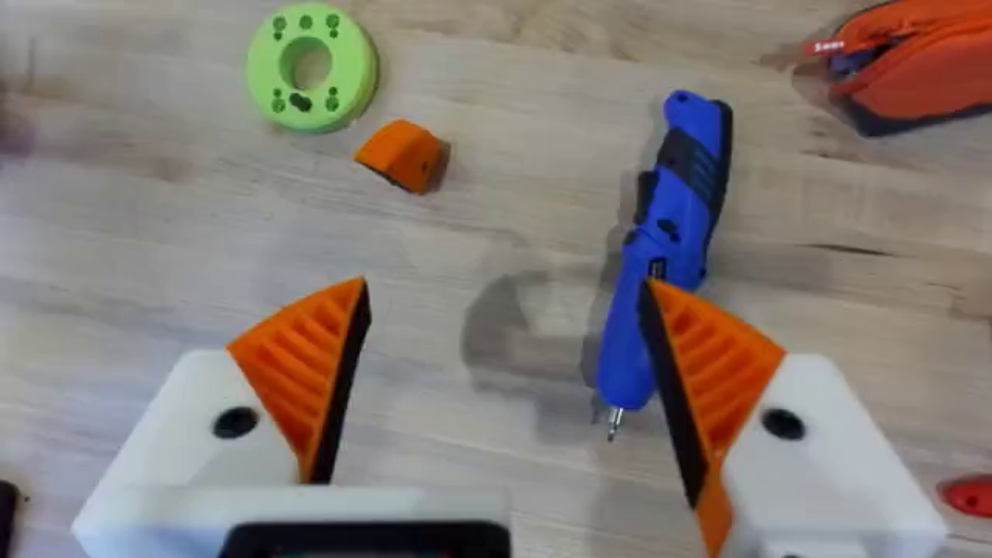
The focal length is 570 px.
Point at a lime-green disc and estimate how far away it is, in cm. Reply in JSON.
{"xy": [307, 28], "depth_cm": 39.5}
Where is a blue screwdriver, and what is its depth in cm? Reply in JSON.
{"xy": [679, 188], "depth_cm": 34.9}
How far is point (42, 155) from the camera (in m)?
0.43
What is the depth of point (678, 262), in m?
0.34
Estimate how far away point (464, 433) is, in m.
0.40
